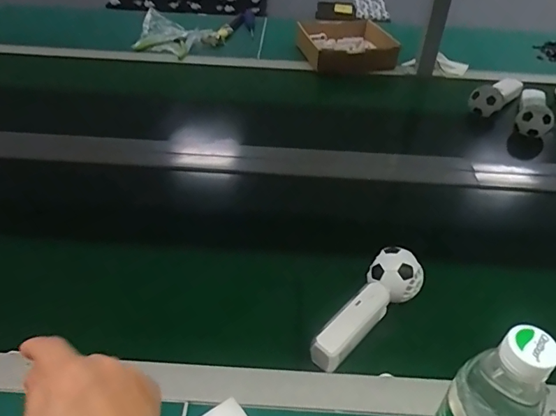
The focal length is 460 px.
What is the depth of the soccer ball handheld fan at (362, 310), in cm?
50.6
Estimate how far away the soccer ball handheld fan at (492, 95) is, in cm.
97.5
